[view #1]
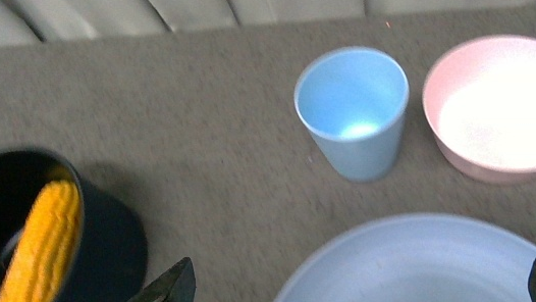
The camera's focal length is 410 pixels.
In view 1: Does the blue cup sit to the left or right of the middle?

right

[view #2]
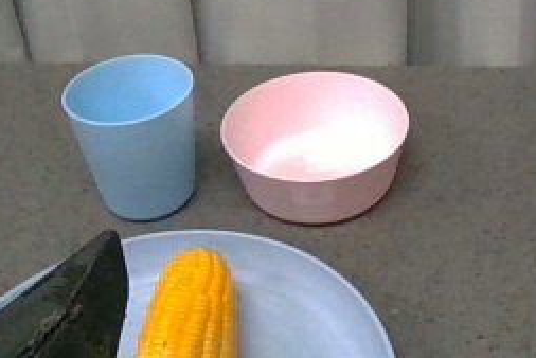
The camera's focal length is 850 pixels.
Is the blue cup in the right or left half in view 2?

left

